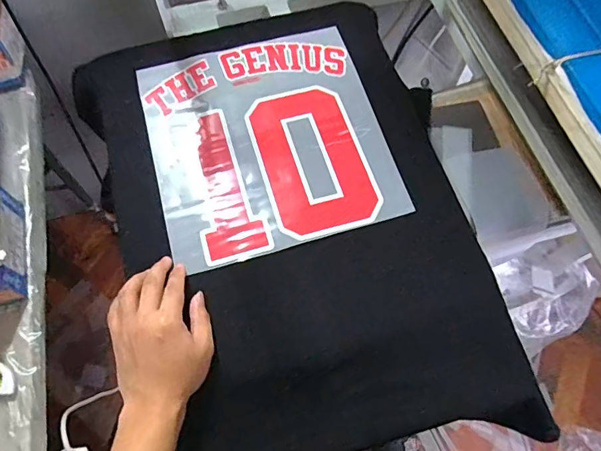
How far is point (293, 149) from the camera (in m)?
0.596
